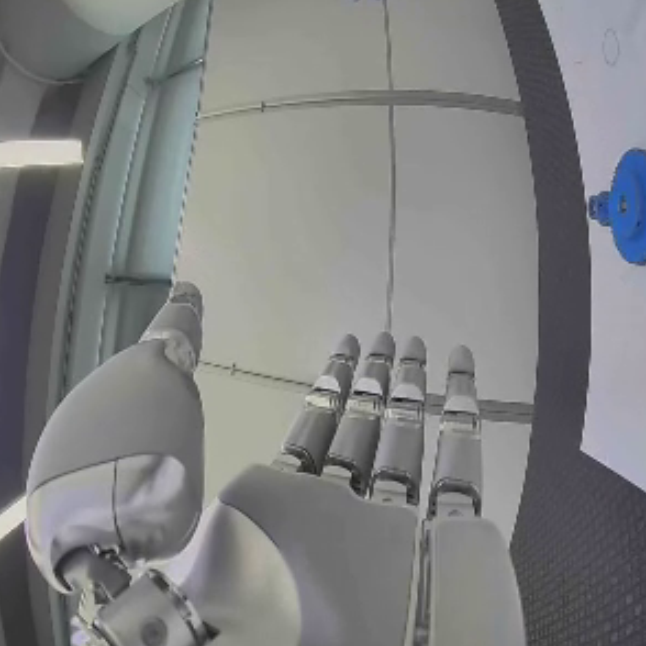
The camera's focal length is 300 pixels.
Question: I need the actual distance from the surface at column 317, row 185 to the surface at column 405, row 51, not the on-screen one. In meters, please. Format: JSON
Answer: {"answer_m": 0.628}

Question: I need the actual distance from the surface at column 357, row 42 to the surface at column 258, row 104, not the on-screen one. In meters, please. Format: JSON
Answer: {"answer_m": 0.485}

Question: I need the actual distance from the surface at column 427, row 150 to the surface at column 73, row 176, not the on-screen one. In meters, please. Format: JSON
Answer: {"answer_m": 1.727}

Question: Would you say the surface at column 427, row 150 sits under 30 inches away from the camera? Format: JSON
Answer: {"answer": false}

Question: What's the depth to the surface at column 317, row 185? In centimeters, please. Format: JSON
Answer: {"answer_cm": 105.5}

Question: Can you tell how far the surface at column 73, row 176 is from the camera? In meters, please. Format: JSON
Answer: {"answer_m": 1.147}

